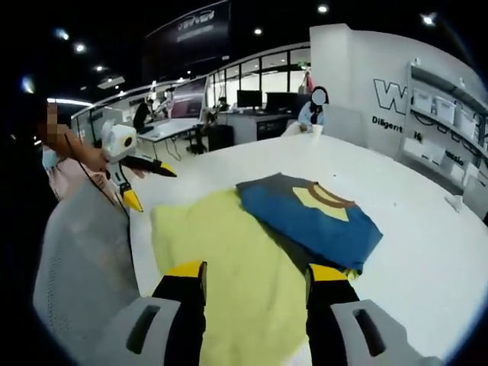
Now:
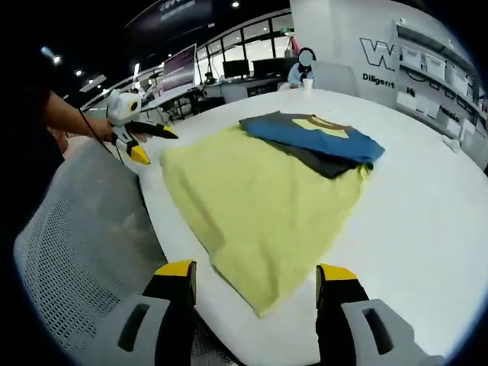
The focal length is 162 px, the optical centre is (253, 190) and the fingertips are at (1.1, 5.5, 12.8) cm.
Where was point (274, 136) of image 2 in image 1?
[268, 215]
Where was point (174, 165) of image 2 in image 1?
[163, 230]
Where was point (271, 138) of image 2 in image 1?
[265, 218]
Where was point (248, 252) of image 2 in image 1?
[218, 349]
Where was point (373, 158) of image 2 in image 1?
[365, 259]
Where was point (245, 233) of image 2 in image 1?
[218, 333]
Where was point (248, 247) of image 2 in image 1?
[219, 344]
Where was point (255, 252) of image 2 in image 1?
[224, 352]
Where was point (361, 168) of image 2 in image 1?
[349, 273]
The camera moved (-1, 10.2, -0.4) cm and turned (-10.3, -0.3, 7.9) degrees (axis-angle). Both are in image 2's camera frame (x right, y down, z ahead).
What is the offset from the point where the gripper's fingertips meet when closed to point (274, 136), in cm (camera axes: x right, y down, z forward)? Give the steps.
Same point in image 1: (268, 215)
Lens distortion: too large to triangulate
Depth ≈ 32.4 cm
Right of the camera ≈ 4.4 cm
Down from the camera ≈ -11.5 cm
From the fingertips = (right, down, depth) - fingertips = (4.4, -11.5, 32.4) - (1.1, 5.5, 12.8) = (3.3, -17.0, 19.6) cm
Would the fingertips close on that exact spot? no
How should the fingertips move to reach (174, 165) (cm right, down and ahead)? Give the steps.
Same point in image 1: (163, 230)
Lens distortion: too large to triangulate
Depth ≈ 29.2 cm
Right of the camera ≈ -15.7 cm
Down from the camera ≈ -5.0 cm
From the fingertips = (right, down, depth) - fingertips = (-15.7, -5.0, 29.2) - (1.1, 5.5, 12.8) = (-16.8, -10.5, 16.4) cm
Would the fingertips close on that exact spot? no
